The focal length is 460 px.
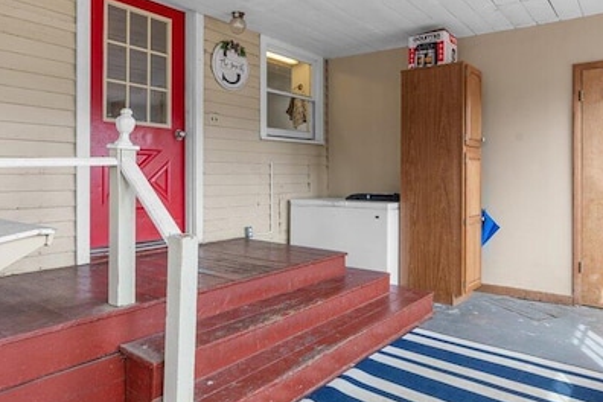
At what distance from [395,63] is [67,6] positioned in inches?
120

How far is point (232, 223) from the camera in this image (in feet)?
13.8

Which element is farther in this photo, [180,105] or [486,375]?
[180,105]

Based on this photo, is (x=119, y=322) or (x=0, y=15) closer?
(x=119, y=322)

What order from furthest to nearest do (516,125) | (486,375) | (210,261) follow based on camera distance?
1. (516,125)
2. (210,261)
3. (486,375)

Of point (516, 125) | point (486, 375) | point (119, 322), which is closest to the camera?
point (119, 322)

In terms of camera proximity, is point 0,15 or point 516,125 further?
point 516,125

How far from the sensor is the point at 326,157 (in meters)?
5.26

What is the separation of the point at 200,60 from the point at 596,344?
3520mm

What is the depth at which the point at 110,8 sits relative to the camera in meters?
3.24

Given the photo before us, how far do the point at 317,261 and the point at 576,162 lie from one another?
2317 millimetres

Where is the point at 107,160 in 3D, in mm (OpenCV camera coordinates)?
(-883, -189, 2112)

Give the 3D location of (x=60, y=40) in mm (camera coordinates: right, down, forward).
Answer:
(-1533, -1027, 2890)

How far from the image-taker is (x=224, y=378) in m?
2.14

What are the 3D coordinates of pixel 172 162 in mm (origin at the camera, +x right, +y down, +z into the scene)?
(-1039, -324, 3744)

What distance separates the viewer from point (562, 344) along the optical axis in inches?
118

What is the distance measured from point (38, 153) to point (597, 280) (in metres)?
4.21

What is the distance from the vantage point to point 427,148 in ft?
13.0

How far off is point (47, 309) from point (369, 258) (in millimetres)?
2672

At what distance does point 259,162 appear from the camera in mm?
4430

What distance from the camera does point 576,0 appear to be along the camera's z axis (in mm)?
3340

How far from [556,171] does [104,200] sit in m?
3.62

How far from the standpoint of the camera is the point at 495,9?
3.53 metres
